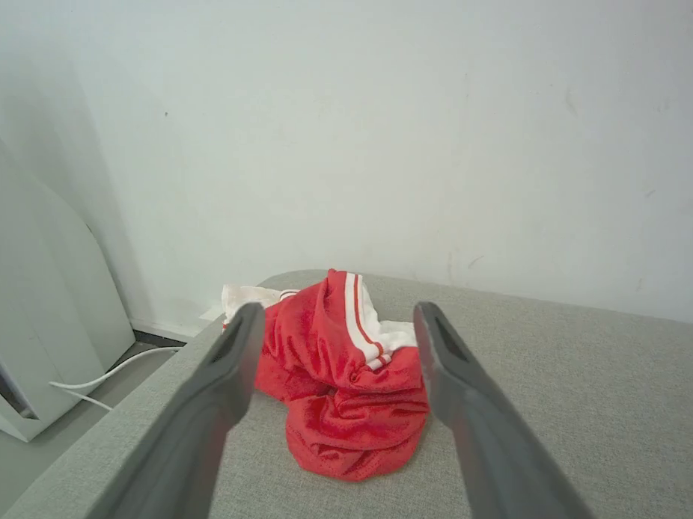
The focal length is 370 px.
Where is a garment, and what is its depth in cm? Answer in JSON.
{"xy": [340, 369], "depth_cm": 26.4}
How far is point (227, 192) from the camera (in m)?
0.680
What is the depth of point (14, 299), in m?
0.624
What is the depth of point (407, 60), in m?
0.478
